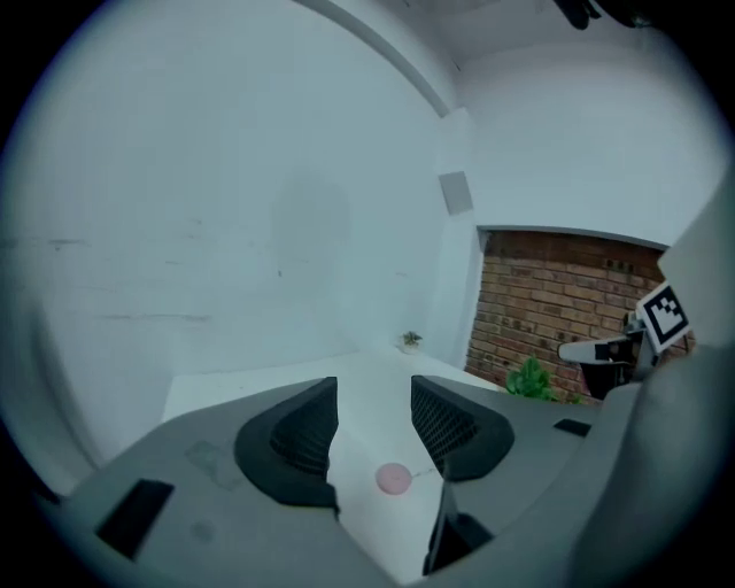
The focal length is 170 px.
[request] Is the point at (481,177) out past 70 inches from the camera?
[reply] no
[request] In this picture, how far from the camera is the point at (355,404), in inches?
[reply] Depth: 14 inches.
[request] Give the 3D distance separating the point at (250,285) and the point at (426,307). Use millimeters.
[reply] 772 millimeters
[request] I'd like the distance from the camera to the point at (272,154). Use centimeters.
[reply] Roughly 32 centimeters from the viewpoint.
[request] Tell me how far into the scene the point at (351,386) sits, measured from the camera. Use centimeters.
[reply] The depth is 41 centimeters.
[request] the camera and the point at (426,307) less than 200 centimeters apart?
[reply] yes
